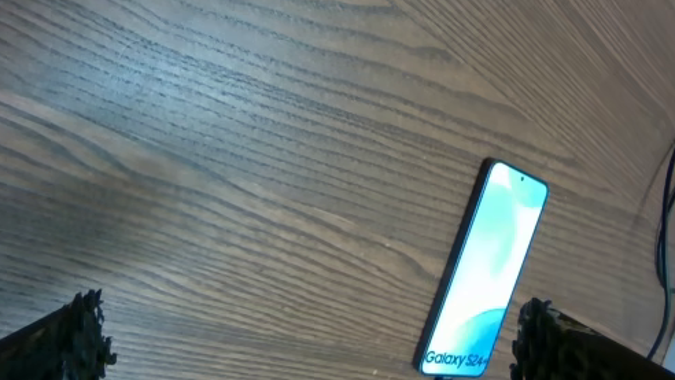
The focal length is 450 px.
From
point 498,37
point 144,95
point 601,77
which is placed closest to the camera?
point 144,95

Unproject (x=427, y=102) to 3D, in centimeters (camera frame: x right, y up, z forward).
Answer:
(5.4, 5.3, 27.2)

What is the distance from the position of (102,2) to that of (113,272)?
113mm

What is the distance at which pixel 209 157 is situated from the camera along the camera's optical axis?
0.20 meters

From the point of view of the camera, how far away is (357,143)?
0.817 feet

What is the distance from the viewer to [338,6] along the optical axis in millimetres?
224

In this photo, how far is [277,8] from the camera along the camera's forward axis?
0.21 m

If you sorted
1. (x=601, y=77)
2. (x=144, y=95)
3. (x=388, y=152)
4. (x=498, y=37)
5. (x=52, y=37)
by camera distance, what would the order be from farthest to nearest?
(x=601, y=77) → (x=498, y=37) → (x=388, y=152) → (x=144, y=95) → (x=52, y=37)

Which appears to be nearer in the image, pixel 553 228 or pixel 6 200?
pixel 6 200

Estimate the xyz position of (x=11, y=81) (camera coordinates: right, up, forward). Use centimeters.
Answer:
(-12.0, 4.0, 15.6)

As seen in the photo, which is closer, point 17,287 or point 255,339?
point 17,287

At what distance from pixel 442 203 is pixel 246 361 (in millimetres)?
155

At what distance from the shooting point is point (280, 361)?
0.25 meters

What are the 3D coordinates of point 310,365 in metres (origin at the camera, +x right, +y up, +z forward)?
(-0.016, -0.103, 0.265)

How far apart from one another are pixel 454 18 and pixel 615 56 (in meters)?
0.20

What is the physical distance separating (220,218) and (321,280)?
0.07 meters

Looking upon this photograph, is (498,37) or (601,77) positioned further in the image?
(601,77)

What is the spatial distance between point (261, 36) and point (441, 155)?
0.462 ft

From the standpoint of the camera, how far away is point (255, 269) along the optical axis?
9.07 inches

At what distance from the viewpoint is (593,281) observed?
44.1cm

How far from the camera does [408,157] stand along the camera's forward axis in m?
0.27

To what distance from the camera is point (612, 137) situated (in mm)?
405

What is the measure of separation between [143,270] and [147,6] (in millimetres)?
115
